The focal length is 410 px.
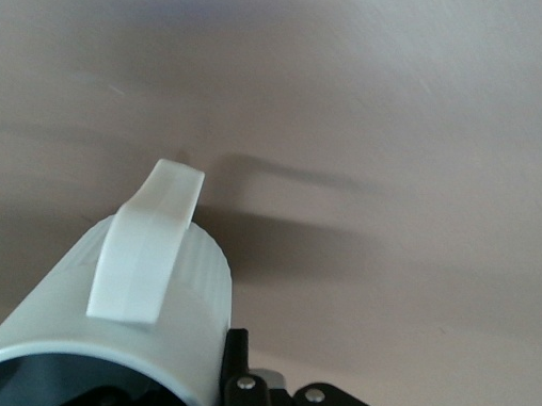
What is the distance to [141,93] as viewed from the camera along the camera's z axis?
0.175 m

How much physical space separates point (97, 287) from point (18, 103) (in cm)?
11.9

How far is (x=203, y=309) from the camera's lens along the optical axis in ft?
0.449

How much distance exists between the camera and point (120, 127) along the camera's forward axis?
0.595 feet

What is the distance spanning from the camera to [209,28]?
16.3cm

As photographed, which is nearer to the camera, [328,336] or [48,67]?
[48,67]

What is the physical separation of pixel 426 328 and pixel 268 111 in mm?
137

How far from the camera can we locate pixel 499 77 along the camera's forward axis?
6.51 inches

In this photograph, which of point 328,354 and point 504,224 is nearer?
point 504,224

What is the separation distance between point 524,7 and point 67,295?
186 mm

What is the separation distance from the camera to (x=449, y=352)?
0.220m

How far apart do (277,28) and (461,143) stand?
0.090 meters

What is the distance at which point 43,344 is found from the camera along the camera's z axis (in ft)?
0.324

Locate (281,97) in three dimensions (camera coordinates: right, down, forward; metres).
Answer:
(0.004, -0.044, 0.173)

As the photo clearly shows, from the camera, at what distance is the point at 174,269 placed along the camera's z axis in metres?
0.141

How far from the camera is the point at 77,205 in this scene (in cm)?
19.8

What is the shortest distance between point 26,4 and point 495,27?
7.33 inches

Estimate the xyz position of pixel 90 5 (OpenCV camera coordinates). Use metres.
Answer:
(-0.073, -0.080, 0.162)

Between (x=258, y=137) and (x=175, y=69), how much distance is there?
0.148 feet

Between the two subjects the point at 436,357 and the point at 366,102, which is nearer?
the point at 366,102

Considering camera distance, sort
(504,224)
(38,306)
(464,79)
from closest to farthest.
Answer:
(38,306), (464,79), (504,224)

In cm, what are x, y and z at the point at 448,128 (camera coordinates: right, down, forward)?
(7.4, -3.1, 17.4)

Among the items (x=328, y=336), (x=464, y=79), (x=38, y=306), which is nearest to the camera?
(x=38, y=306)
